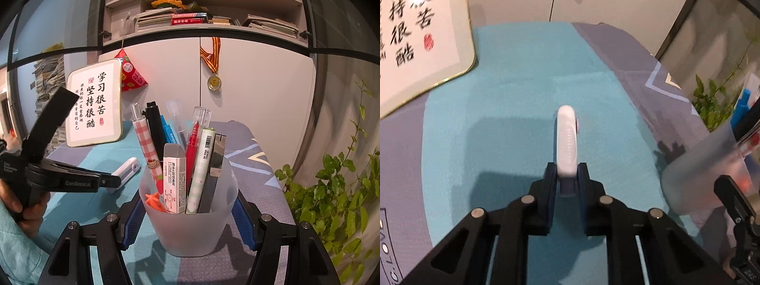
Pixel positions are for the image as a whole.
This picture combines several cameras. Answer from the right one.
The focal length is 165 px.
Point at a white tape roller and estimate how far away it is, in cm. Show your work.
Pixel: (567, 140)
Edge pixels: (555, 151), (577, 151)
Apparent size = 577 − 555 = 22 px
Real size ≈ 1.7 cm
Depth = focal length × real size / apparent size = 165 × 1.7 / 22 = 12.8 cm
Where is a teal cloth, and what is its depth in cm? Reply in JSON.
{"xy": [520, 102], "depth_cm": 16.6}
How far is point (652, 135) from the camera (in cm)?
18.2
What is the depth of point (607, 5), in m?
0.43
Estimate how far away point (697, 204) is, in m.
0.11
